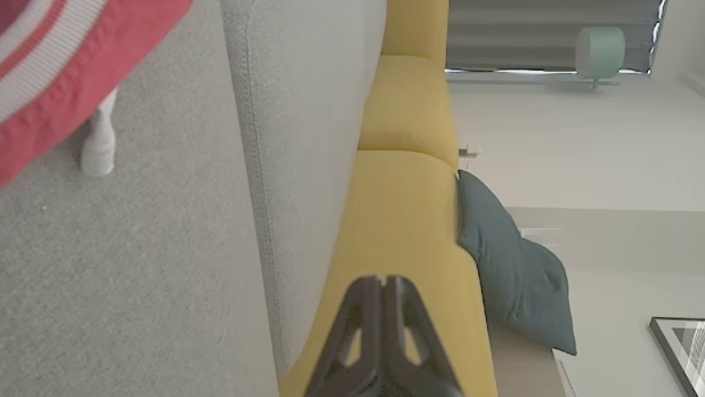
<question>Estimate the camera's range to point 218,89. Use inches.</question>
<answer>Its depth is about 15in.</answer>
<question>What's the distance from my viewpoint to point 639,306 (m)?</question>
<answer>About 1.96m.</answer>
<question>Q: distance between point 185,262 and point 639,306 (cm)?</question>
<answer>approx 205cm</answer>
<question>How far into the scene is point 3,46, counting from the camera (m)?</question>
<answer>I'd estimate 0.13m.</answer>
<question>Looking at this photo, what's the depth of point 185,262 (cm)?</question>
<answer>30cm, roughly.</answer>
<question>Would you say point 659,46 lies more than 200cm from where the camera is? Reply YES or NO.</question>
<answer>YES</answer>
